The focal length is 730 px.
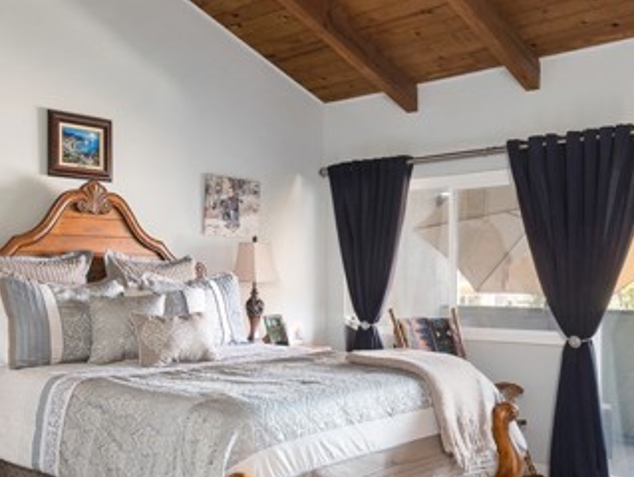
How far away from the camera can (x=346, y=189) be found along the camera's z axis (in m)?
5.16

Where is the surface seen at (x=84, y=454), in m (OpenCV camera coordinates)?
(-0.78, 0.73, 2.37)

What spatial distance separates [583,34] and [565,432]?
2197 millimetres

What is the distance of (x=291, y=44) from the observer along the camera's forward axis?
4869mm

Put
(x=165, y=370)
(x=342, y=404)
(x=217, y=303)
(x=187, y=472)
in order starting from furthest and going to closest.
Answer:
(x=217, y=303), (x=165, y=370), (x=342, y=404), (x=187, y=472)

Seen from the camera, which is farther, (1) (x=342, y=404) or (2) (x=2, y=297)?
(2) (x=2, y=297)

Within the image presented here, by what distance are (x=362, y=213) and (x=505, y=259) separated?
40.4 inches

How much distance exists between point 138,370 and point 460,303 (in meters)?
2.51

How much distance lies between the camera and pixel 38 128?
3776 millimetres

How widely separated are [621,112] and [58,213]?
10.1 ft

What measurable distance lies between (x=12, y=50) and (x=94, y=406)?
212 centimetres

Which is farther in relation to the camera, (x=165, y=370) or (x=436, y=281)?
(x=436, y=281)

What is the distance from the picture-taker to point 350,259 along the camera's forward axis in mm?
5121

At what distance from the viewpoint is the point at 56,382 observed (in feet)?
8.72

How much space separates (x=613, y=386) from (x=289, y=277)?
221 centimetres

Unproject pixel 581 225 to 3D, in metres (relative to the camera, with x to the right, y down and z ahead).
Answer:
(1.44, -0.06, 4.05)

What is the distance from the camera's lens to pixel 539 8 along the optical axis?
13.3ft

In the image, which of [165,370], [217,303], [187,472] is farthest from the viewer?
[217,303]

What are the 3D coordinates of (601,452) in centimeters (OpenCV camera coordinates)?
(151, 115, 388)

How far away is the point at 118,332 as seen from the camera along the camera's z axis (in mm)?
3199

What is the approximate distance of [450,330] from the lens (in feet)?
14.9

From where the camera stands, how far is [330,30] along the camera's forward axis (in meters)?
4.36

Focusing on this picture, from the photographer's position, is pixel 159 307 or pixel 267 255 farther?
pixel 267 255
